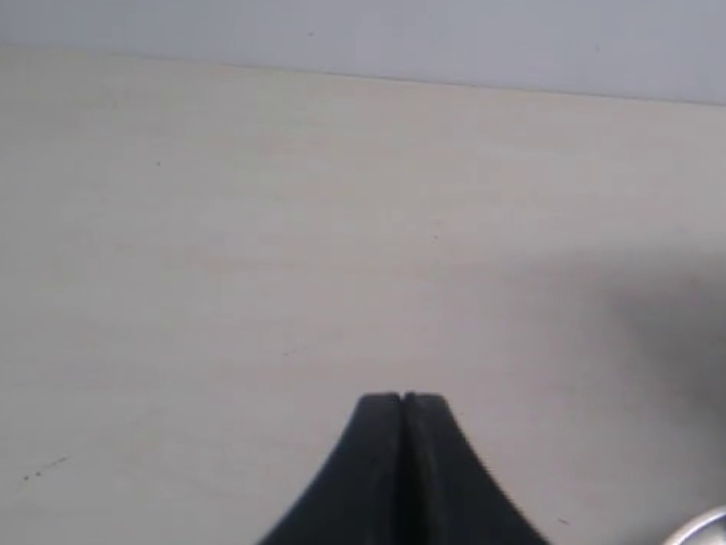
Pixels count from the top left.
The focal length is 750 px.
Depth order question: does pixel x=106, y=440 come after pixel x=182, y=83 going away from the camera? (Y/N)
N
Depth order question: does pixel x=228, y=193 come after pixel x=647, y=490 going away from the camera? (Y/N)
Y
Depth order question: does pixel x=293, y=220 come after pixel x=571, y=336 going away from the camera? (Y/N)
Y
